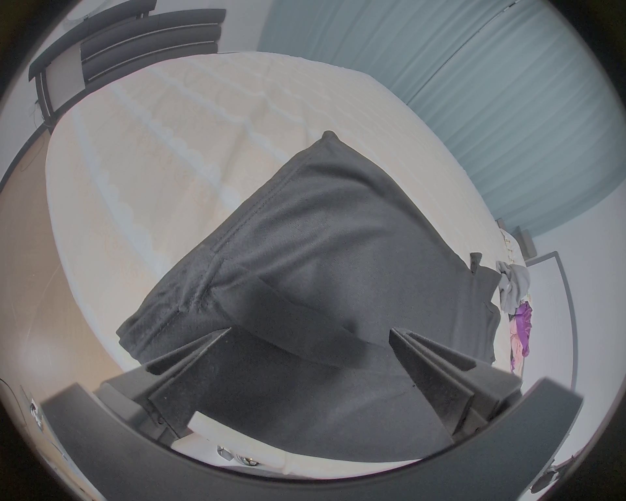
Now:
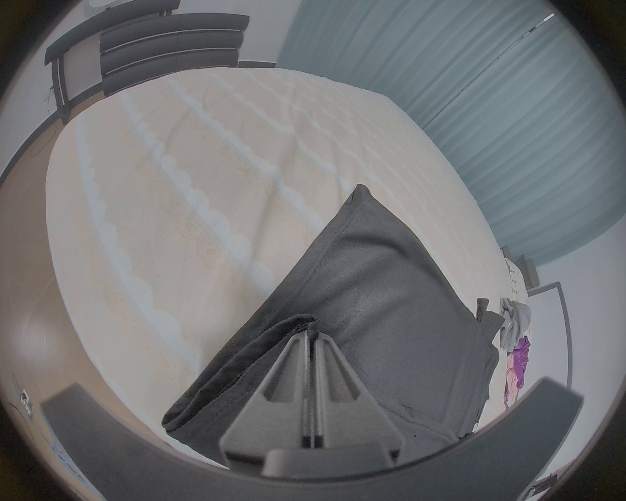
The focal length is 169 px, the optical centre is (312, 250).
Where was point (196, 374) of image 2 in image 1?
[160, 283]
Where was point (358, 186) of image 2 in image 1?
[325, 132]
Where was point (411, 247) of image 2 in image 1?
[384, 185]
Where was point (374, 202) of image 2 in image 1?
[342, 143]
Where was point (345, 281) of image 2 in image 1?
[310, 201]
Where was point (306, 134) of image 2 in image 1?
[277, 98]
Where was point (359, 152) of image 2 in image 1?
[330, 112]
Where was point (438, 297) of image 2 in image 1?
[421, 236]
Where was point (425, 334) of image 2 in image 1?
[410, 268]
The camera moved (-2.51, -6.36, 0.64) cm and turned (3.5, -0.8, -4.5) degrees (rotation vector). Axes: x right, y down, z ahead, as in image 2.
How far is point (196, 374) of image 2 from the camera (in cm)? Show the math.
In image 1: (160, 283)
Lens distortion: too large to triangulate
Depth by eye ~ 8.2 cm
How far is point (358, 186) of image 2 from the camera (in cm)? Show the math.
In image 1: (325, 132)
Lens distortion: too large to triangulate
Depth by eye ~ 20.4 cm
